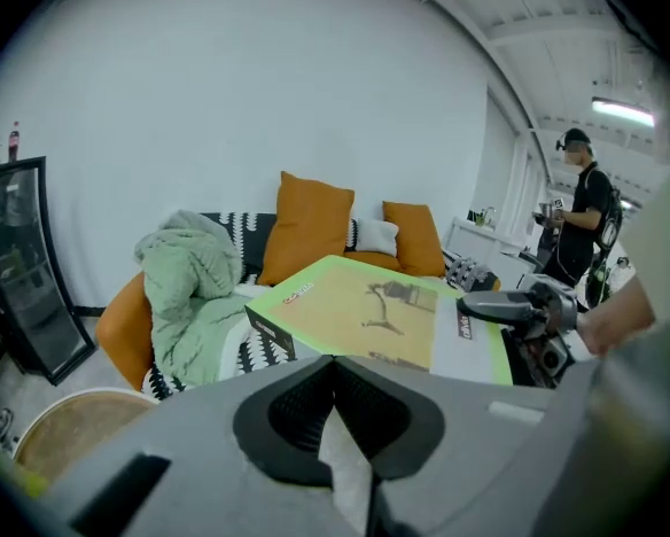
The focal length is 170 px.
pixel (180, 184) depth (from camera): 0.602 m
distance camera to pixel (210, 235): 0.528 m
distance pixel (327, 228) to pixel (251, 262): 0.397 m
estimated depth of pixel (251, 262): 0.782 m
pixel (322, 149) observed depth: 0.790 m
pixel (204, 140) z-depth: 0.569 m
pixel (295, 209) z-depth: 0.698 m
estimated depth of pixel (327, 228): 0.729 m
